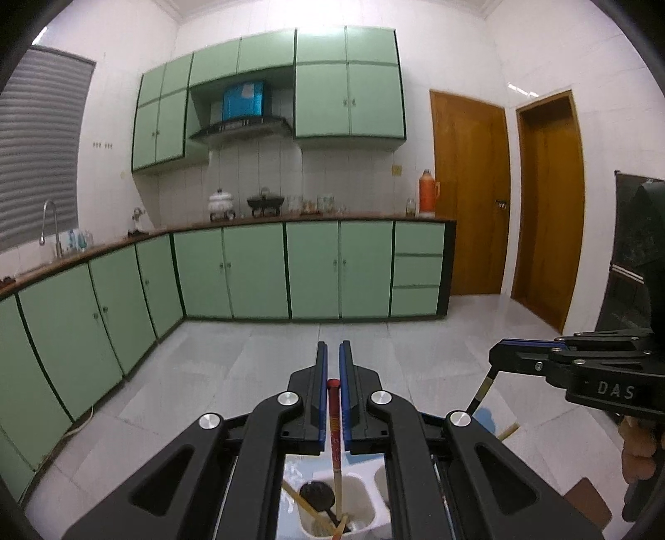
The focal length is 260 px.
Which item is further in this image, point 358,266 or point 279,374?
point 358,266

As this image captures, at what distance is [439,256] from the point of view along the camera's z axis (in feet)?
5.535

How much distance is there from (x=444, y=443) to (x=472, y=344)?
1753 millimetres

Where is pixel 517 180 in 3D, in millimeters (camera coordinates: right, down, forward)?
(1831, -1011, 1894)

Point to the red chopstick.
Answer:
[333,420]

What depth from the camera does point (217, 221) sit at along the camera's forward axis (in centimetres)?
174.3

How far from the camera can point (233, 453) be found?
2.55 inches

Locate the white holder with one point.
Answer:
(366, 505)

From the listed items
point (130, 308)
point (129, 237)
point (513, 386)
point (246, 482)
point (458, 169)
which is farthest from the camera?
point (458, 169)

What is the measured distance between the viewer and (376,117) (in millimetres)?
1484

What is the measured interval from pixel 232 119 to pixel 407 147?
57.71 inches

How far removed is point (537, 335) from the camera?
1488mm

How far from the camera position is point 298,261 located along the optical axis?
1.726 metres

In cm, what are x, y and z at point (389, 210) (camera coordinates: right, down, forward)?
(48.9, -62.7, 211.8)

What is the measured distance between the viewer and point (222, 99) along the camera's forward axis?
1739mm

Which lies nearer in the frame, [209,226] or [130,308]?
[130,308]

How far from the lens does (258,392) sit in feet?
3.823

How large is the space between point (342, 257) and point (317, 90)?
4.035 ft

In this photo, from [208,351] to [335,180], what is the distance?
1.656 m
